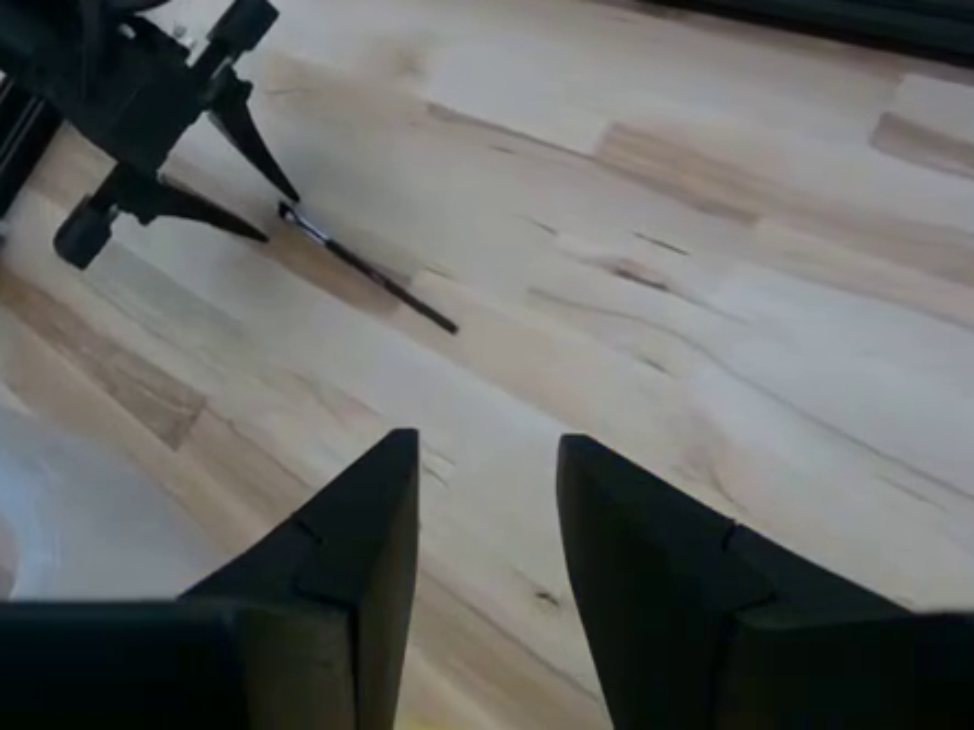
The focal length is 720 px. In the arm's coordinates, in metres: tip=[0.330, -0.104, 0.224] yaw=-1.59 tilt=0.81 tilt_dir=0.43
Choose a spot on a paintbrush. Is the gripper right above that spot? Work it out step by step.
Paintbrush: at (370, 271)
Going straight down, the gripper lands at: (671, 552)
Offset right in the image ≈ -0.150 m
Offset up in the image ≈ 0.161 m
Image right, in the arm's axes = (cos(yaw), sin(yaw)) = (cos(-1.59), sin(-1.59)) = (-0.019, -1.000)
Image up, in the arm's axes = (-sin(yaw), cos(yaw)) = (1.000, -0.019)
Move = offset right · image right + offset up · image up = -0.150 · (-0.019, -1.000) + 0.161 · (1.000, -0.019) = (0.164, 0.147) m
Target = tip + move = (0.330, -0.104) + (0.164, 0.147) = (0.494, 0.043) m
Length of the move = √(0.164² + 0.147²) = 0.220 m
Lined up (within 0.02 m)? 0.220 ≥ 0.02, so no
